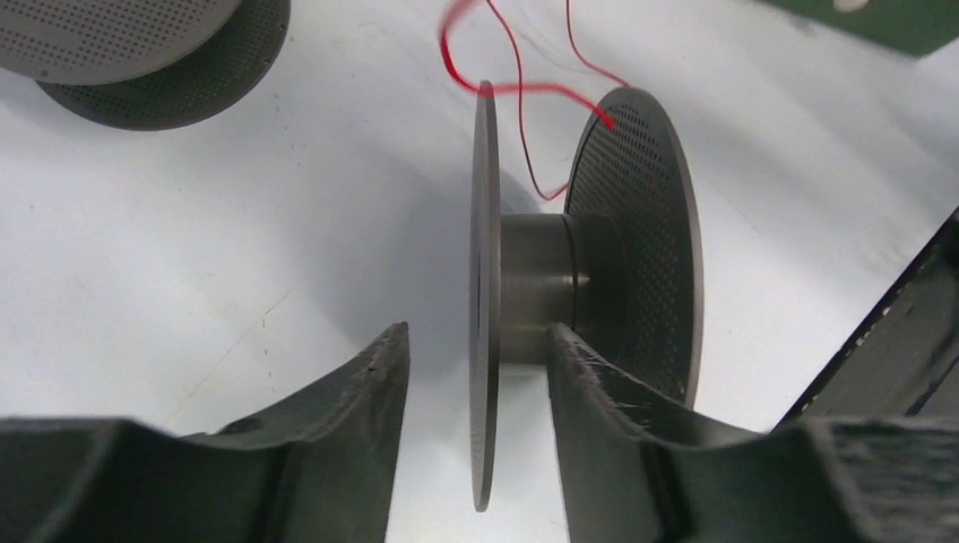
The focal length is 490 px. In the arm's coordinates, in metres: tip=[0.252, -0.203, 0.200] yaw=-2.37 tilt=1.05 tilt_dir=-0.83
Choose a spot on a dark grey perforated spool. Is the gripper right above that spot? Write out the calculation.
Dark grey perforated spool: at (181, 95)
Spot straight below the gripper: (477, 334)
Error right in the picture ≈ -0.209 m
Error up in the picture ≈ 0.181 m
Picture right, in the arm's axes = (cos(yaw), sin(yaw)) = (cos(-2.37), sin(-2.37)) = (-0.717, -0.697)
Picture up, in the arm's axes = (-sin(yaw), cos(yaw)) = (0.697, -0.717)
Move = error right × picture right + error up × picture up = -0.209 × (-0.717, -0.697) + 0.181 × (0.697, -0.717) = (0.276, 0.016) m
New position = tip + move = (0.252, -0.203) + (0.276, 0.016) = (0.528, -0.187) m
Distance to move = √(0.276² + 0.016²) = 0.276 m
Lined up (within 0.02 m)? 0.276 ≥ 0.02, so no
